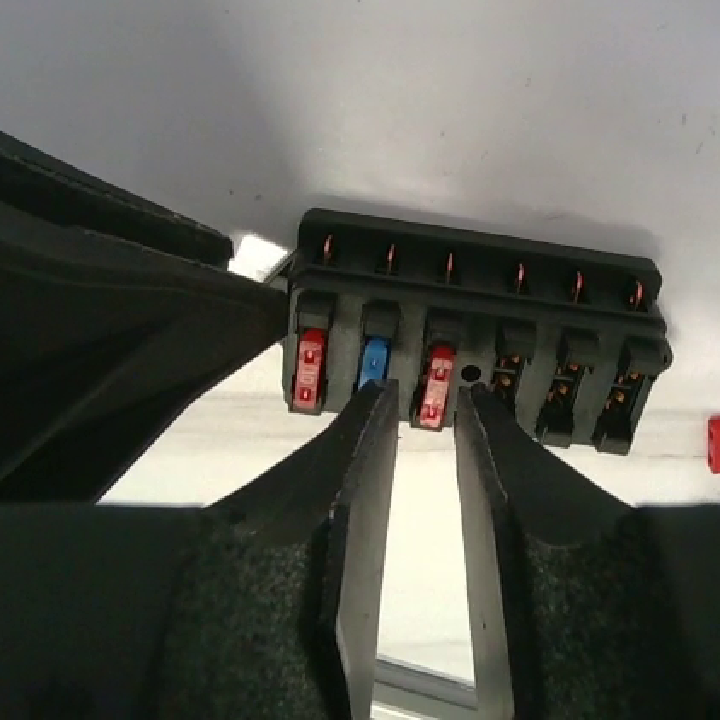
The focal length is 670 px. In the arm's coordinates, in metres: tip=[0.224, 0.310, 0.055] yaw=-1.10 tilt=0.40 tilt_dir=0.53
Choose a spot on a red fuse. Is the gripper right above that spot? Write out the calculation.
Red fuse: pixel (314, 340)
Where the gripper would land: (413, 393)
Offset right in the picture ~ -0.020 m
Offset up in the picture ~ 0.015 m
Picture right, in the arm's axes = (cos(yaw), sin(yaw)) = (cos(-1.10), sin(-1.10)) = (0.454, -0.891)
Picture up, in the arm's axes = (-sin(yaw), cos(yaw)) = (0.891, 0.454)
Move = offset right * picture right + offset up * picture up = -0.020 * (0.454, -0.891) + 0.015 * (0.891, 0.454) = (0.004, 0.025) m
Target = tip + move = (0.224, 0.310) + (0.004, 0.025) = (0.228, 0.335) m
Length of the move = sqrt(0.004**2 + 0.025**2) = 0.025 m
Lined up (within 0.02 m)? 0.025 >= 0.02, so no
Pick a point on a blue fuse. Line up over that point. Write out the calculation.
Blue fuse: pixel (374, 357)
Where the gripper would land: (413, 393)
Offset right in the picture ~ -0.008 m
Offset up in the picture ~ 0.010 m
Picture right, in the arm's axes = (cos(yaw), sin(yaw)) = (cos(-1.10), sin(-1.10)) = (0.454, -0.891)
Picture up, in the arm's axes = (-sin(yaw), cos(yaw)) = (0.891, 0.454)
Move = offset right * picture right + offset up * picture up = -0.008 * (0.454, -0.891) + 0.010 * (0.891, 0.454) = (0.005, 0.012) m
Target = tip + move = (0.224, 0.310) + (0.005, 0.012) = (0.229, 0.322) m
Length of the move = sqrt(0.005**2 + 0.012**2) = 0.013 m
Lined up before the move (within 0.02 m)? 0.013 < 0.02, so yes
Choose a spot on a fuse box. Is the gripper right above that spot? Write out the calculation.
Fuse box: pixel (435, 309)
Where the gripper would land: (413, 393)
Offset right in the picture ~ 0.005 m
Offset up in the picture ~ 0.018 m
Picture right, in the arm's axes = (cos(yaw), sin(yaw)) = (cos(-1.10), sin(-1.10)) = (0.454, -0.891)
Picture up, in the arm's axes = (-sin(yaw), cos(yaw)) = (0.891, 0.454)
Move = offset right * picture right + offset up * picture up = 0.005 * (0.454, -0.891) + 0.018 * (0.891, 0.454) = (0.018, 0.004) m
Target = tip + move = (0.224, 0.310) + (0.018, 0.004) = (0.242, 0.314) m
Length of the move = sqrt(0.018**2 + 0.004**2) = 0.018 m
Lined up (within 0.02 m)? 0.018 < 0.02, so yes
